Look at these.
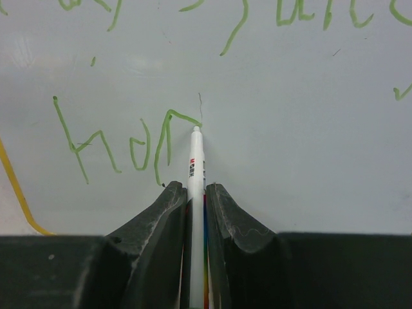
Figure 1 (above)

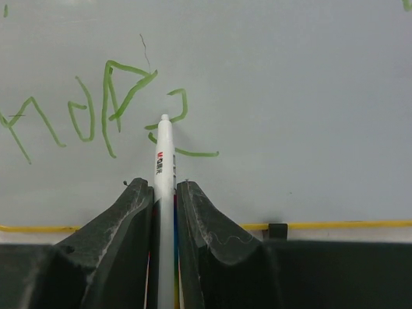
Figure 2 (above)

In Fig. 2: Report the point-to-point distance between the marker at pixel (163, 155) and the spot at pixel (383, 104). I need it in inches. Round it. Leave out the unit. 5
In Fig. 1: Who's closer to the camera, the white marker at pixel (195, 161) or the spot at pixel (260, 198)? white marker at pixel (195, 161)
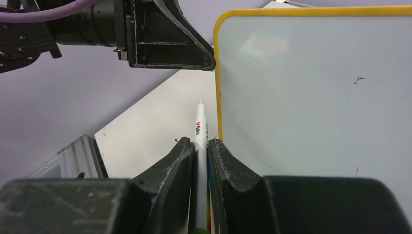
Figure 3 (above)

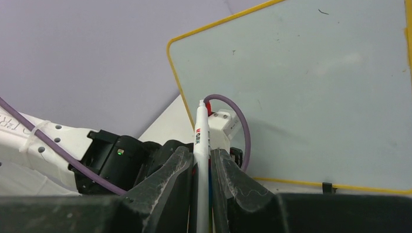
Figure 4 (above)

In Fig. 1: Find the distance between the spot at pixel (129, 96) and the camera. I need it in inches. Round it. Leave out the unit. 7
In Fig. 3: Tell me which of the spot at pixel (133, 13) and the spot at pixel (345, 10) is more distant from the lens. spot at pixel (133, 13)
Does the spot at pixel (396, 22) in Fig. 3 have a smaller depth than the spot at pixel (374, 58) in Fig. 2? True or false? True.
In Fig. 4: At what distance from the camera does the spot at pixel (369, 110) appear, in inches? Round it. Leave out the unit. 12
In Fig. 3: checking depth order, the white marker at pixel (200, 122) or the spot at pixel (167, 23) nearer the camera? white marker at pixel (200, 122)
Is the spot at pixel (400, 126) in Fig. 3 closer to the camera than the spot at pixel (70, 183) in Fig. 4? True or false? True.
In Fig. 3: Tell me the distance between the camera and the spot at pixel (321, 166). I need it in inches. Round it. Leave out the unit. 9
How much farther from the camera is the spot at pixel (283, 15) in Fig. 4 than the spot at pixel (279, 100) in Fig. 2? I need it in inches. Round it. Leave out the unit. 5
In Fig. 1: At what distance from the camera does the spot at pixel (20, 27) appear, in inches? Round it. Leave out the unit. 6
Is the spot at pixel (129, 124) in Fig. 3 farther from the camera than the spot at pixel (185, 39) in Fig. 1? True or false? True.
